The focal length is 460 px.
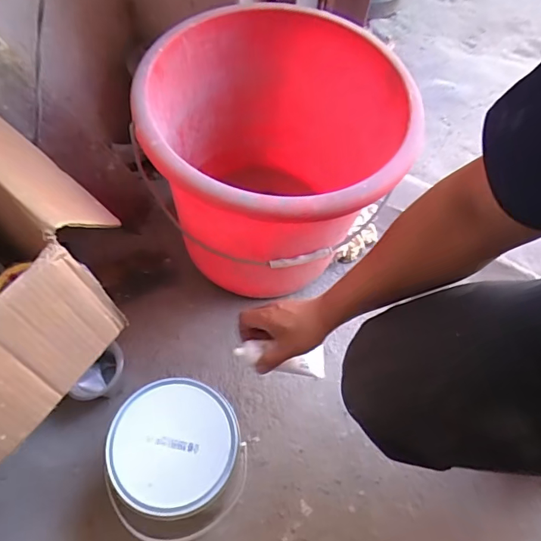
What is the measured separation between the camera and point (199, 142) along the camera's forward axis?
2.593 feet

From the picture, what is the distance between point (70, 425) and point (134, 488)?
0.766 feet

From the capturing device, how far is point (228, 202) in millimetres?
487

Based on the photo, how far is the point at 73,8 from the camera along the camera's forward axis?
68.6cm

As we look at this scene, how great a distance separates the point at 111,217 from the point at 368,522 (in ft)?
1.789

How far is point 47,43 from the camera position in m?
0.694

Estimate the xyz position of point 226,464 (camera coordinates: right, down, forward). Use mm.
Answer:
(-52, 225, 532)

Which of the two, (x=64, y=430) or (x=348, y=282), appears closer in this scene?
(x=348, y=282)

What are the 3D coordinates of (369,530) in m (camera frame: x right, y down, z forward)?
(0.138, 0.363, 0.648)

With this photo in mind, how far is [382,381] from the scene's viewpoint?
0.447m

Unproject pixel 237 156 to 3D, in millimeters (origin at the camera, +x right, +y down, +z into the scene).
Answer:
(-62, -213, 854)

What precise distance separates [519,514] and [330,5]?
0.839m

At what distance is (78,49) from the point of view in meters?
0.740

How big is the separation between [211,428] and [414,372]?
251 mm

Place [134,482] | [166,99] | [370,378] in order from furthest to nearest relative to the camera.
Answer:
[166,99], [134,482], [370,378]

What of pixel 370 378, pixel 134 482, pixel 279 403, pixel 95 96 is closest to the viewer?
pixel 370 378

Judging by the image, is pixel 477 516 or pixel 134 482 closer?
pixel 134 482

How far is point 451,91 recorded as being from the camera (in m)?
1.332

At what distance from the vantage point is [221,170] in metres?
0.864

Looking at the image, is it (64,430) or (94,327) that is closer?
(94,327)

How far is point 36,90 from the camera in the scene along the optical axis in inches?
25.52

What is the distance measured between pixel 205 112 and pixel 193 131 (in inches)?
1.50

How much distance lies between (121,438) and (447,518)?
1.526ft
